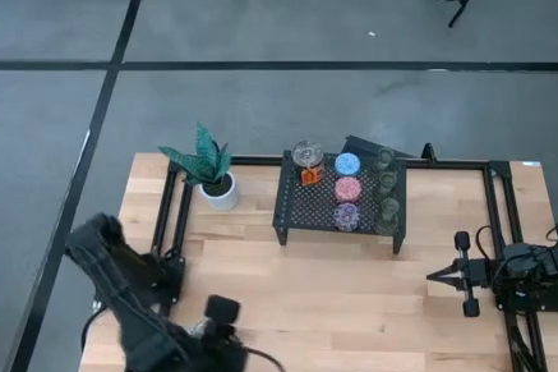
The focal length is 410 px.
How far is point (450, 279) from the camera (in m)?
0.899
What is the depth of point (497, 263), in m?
0.874
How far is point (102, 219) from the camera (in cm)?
69.2
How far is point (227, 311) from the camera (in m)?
0.704
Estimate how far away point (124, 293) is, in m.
0.578
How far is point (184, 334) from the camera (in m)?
0.572
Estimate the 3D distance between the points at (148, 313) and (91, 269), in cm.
11.6
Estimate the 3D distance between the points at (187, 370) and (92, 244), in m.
0.233
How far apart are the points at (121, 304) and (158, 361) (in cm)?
9.9
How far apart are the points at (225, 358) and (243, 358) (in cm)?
2.9
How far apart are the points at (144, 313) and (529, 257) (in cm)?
68.9
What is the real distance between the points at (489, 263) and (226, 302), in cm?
54.9
